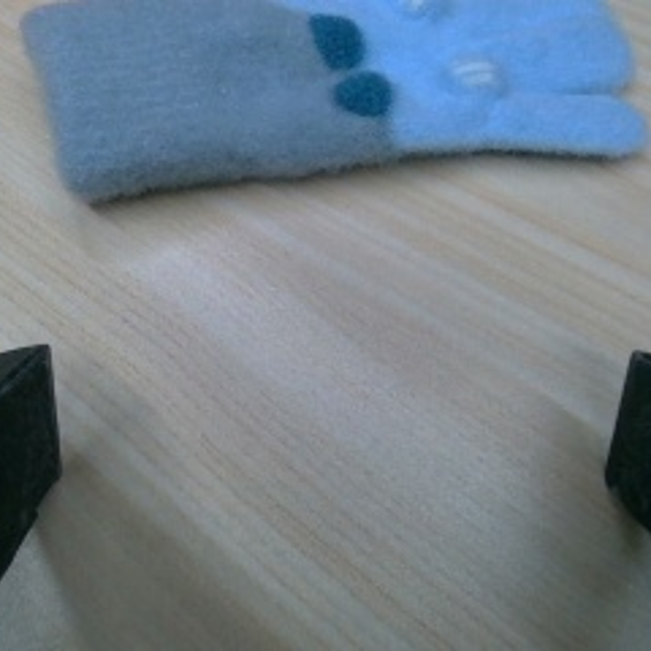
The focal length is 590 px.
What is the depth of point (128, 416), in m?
0.104
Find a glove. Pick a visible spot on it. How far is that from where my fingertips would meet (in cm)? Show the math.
Where the fingertips would meet: at (319, 370), depth ≈ 11.2 cm
Glove: at (212, 90), depth ≈ 12.1 cm
Ahead = object depth - fingertip depth = 12.1 - 11.2 = 0.9 cm
Right of the fingertips ≈ -2.1 cm
Down from the fingertips ≈ -5.7 cm
Total distance = sqrt(ahead^2 + right^2 + down^2) = sqrt(0.9^2 + (-2.1)^2 + (-5.7)^2) = 6.1 cm
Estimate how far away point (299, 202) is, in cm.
12.6
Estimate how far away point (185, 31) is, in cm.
12.5
